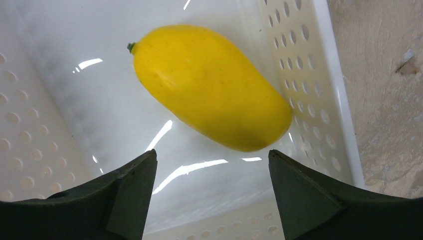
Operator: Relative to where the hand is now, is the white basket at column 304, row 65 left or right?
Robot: Right, as far as I can tell.
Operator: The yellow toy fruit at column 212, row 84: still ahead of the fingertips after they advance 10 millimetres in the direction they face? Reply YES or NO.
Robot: YES
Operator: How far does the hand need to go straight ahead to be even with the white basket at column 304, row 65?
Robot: Close to 2.1 centimetres.
